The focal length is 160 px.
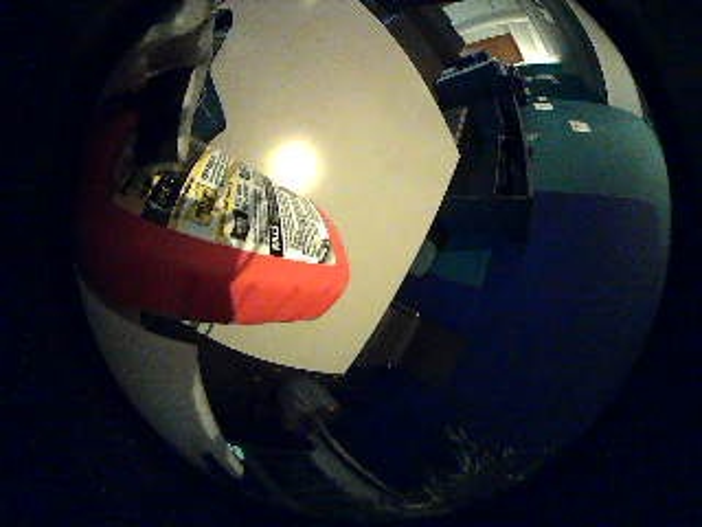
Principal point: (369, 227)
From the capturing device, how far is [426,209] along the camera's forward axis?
471mm

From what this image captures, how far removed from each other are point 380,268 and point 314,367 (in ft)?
0.87

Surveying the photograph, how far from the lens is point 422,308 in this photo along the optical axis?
51.61 inches

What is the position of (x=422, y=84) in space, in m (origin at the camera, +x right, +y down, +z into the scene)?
(0.182, -0.478, 0.452)

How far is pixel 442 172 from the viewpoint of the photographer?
526 mm

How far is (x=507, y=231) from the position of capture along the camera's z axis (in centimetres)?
98.2

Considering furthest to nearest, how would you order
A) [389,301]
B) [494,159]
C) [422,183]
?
[494,159]
[422,183]
[389,301]

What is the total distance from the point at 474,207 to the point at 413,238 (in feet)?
2.64

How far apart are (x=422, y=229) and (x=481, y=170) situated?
5.212 feet

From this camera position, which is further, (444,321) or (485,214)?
(444,321)

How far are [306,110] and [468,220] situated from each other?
124.5 centimetres

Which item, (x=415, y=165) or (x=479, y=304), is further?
(x=479, y=304)

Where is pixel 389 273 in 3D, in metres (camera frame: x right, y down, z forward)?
(0.047, 0.121, 0.384)

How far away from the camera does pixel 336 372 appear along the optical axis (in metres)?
0.30

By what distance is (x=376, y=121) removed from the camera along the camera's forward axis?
0.34 metres

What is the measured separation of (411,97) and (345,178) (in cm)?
35.7

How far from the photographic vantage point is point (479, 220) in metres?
1.06

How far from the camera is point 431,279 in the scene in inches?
55.75

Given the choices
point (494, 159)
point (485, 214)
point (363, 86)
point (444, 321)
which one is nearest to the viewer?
point (363, 86)

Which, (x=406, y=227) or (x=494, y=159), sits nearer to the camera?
(x=406, y=227)

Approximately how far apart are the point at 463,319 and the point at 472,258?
513 millimetres

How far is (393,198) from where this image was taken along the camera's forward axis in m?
0.38

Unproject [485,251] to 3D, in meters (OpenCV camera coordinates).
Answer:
(0.973, 0.241, 1.202)
